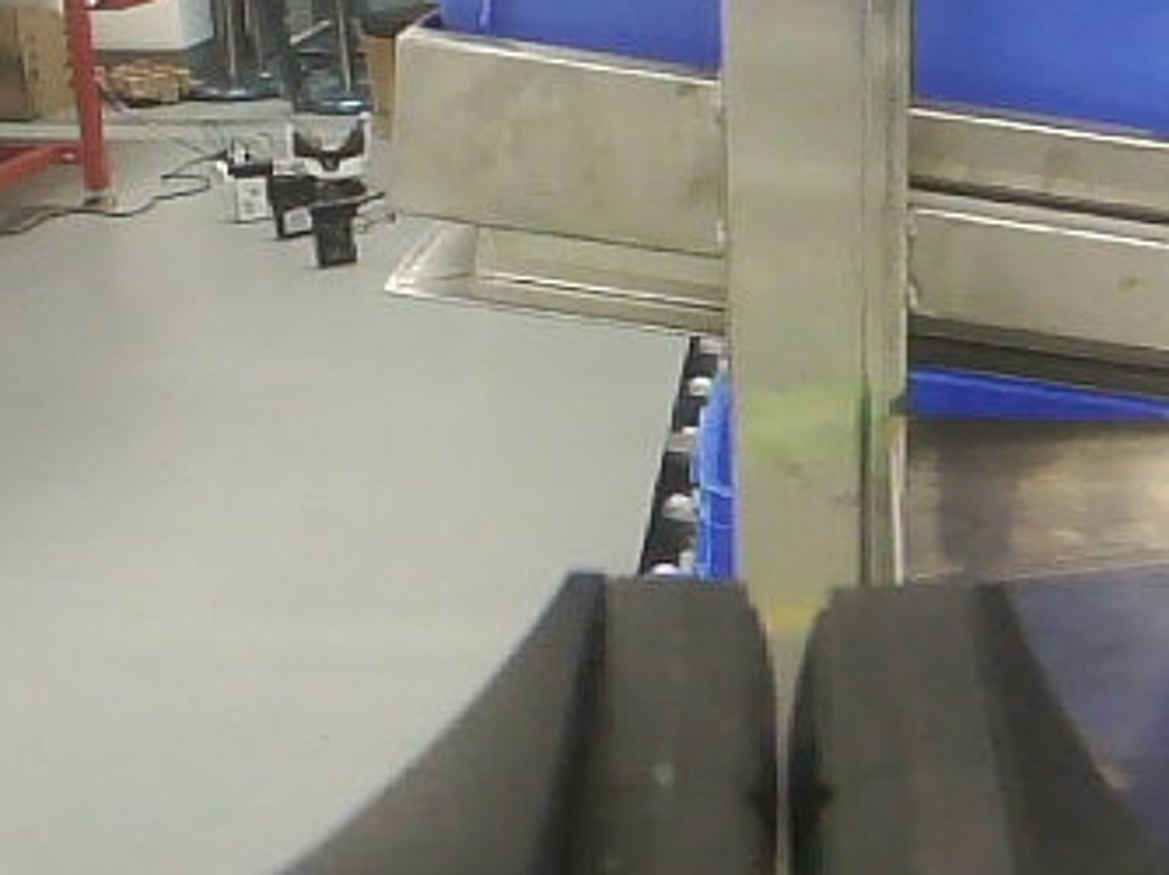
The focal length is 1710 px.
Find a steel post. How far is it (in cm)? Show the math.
Pixel: (813, 57)
Edge pixels: (726, 129), (904, 129)
Size in pixels = 904 − 726 = 178 px
Actual size ≈ 6.2 cm
Distance from the camera = focal length × actual size / size in pixels = 1710 × 6.2 / 178 = 59.6 cm
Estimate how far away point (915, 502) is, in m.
0.545
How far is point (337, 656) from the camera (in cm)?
200.0
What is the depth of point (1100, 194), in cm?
64.1
